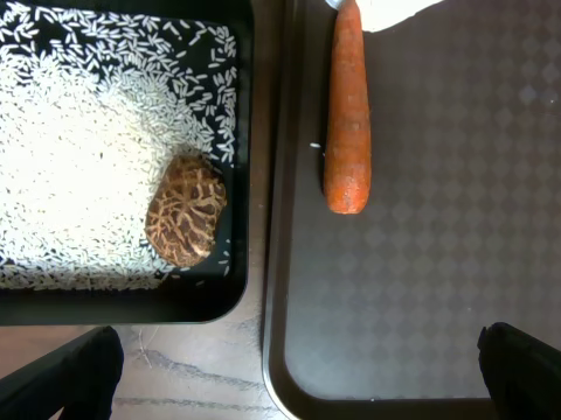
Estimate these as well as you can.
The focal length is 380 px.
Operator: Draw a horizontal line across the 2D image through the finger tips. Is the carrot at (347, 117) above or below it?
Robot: In the 2D image, the carrot at (347, 117) is above the finger tips.
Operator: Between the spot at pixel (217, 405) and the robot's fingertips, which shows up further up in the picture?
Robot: In the picture, the robot's fingertips appear further up.
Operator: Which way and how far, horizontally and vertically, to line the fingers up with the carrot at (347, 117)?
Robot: The offset is 0.027 m right and 0.023 m up.
